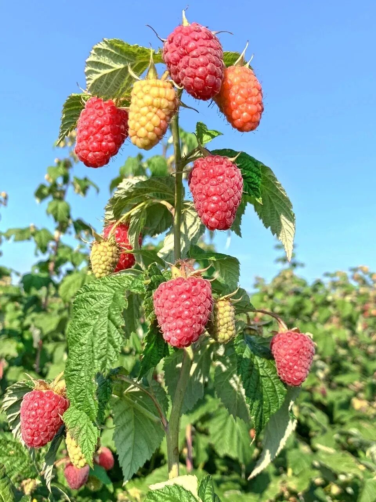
Is the breadth of the ripe raspberry cluster at x=216, y=191 smaller than 40 mm? Answer yes or no. Answer: Yes.
Is the breadth of the red raspberry at x=195, y=59 smaller than 10 mm? Answer yes or no. Answer: No.
Is the breadth of the orange raspberry at x=150, y=111 smaller than 30 mm? Answer yes or no. Answer: Yes.
If you stretched a string from the green leaf at x=94, y=336 straight to the orange raspberry at x=150, y=111, how long would it be (millimeters)? Roughly is fine. Answer: 84 mm.
the serrated leaf at x=259, y=380 or the green leaf at x=94, y=336 nearer to camera Answer: The green leaf.
